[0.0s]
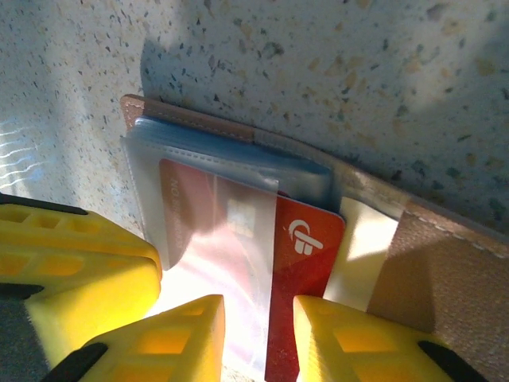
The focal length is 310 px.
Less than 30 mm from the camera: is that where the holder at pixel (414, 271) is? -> No.
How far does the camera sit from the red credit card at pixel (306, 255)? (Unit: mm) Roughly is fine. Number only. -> 80
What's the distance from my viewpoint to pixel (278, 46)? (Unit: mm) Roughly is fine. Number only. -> 71
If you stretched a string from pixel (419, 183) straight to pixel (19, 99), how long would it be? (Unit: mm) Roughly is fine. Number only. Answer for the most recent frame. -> 246
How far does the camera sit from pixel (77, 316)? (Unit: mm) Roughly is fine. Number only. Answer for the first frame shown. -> 81
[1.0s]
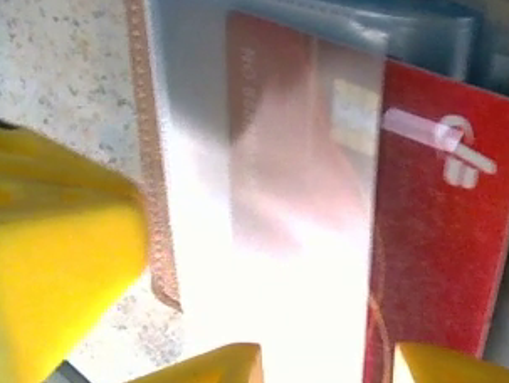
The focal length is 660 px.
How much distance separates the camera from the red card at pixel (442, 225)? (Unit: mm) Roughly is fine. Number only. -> 99
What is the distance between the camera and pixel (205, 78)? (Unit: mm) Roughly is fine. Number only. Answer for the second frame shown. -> 122
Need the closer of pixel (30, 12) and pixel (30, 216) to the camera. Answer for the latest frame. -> pixel (30, 216)
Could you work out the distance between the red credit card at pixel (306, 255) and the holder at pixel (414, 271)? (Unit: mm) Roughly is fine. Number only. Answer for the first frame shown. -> 25
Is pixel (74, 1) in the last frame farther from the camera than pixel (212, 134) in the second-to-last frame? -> Yes.
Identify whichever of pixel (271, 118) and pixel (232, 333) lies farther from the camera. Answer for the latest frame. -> pixel (232, 333)
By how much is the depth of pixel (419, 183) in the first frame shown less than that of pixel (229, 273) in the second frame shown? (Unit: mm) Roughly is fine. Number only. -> 81
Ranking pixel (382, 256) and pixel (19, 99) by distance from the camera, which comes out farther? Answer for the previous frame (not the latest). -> pixel (19, 99)
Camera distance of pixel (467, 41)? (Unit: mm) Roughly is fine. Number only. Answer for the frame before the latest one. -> 50
